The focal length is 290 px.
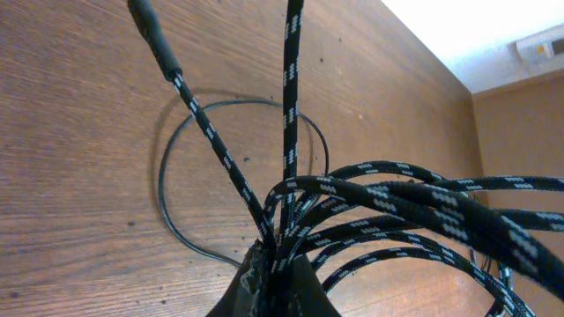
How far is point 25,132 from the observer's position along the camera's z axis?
0.154 metres

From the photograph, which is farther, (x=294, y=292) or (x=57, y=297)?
(x=57, y=297)

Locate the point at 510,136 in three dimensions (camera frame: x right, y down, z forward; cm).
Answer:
(64.8, -6.6, 80.4)

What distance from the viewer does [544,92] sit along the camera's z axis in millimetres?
763

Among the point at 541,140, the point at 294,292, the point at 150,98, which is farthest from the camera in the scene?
the point at 541,140

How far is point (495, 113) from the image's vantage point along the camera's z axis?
2.749 feet

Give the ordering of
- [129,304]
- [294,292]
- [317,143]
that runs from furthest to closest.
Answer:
[317,143]
[129,304]
[294,292]

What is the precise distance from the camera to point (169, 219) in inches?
7.81

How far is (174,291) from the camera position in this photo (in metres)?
0.194

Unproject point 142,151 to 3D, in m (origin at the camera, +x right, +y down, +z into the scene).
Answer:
(-0.095, -0.005, 0.194)

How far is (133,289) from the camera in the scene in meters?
0.177

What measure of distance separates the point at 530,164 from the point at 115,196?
0.971m

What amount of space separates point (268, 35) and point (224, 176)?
0.521 ft

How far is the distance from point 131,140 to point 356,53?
342 mm

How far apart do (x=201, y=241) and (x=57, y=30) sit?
16.4cm

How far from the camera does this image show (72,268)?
0.159m

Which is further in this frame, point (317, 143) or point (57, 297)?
point (317, 143)

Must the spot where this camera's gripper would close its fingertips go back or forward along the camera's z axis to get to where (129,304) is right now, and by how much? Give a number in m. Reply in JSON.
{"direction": "forward", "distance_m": 0.080}

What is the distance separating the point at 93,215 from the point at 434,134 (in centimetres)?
60.5

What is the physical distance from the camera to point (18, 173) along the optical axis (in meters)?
0.150

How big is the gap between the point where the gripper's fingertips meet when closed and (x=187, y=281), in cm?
13.6

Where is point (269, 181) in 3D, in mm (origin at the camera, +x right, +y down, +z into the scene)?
(-13, 21, 267)

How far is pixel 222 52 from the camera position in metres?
0.253

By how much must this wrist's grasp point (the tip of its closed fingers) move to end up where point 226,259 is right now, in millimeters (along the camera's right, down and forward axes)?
(-43, 45, 129)

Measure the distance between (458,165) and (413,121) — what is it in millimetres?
247

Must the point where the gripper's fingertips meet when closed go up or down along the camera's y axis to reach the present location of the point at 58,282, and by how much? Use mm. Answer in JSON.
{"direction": "down", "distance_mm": 33}

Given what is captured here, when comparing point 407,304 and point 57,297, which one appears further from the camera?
point 407,304
